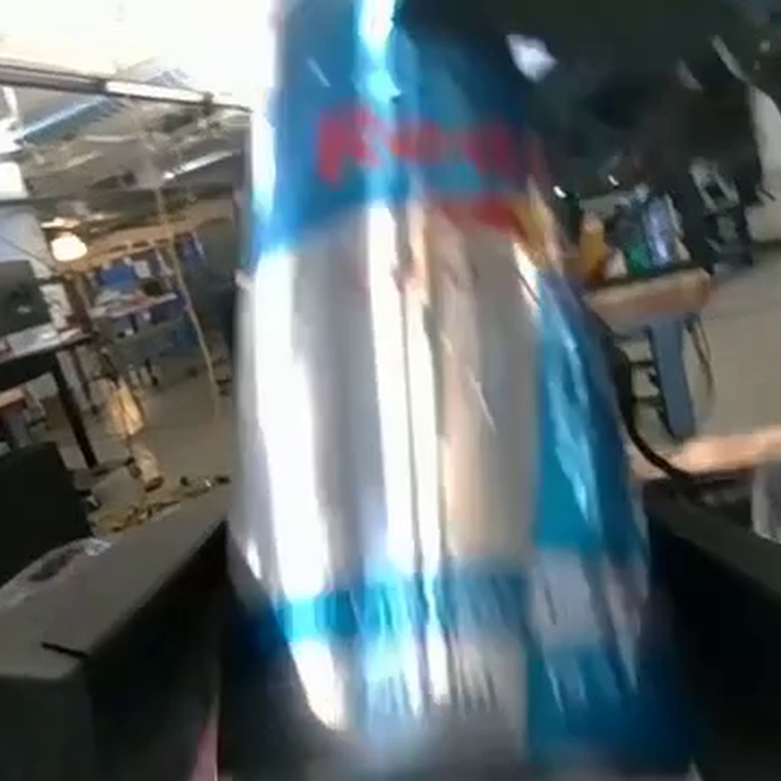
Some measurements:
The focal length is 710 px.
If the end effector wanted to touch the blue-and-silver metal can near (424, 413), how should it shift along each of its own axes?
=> Left by 0.5 centimeters, then up by 2.8 centimeters, then back by 2.7 centimeters.
